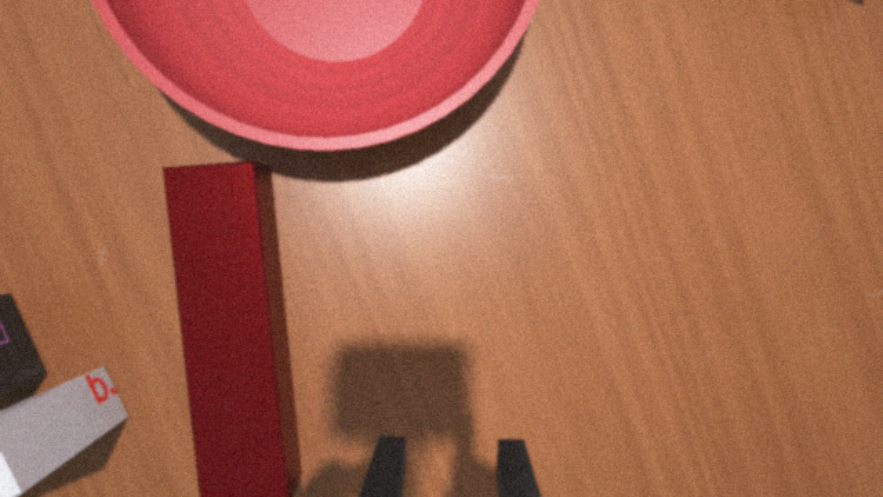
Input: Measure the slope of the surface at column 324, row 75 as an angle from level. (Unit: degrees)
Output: 28
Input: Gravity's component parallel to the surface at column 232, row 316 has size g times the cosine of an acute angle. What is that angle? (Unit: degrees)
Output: 90
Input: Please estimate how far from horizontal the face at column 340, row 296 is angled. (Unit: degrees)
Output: 0
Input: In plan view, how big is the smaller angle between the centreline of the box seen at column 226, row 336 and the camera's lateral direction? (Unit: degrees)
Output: 85
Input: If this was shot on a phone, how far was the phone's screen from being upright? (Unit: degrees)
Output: 85
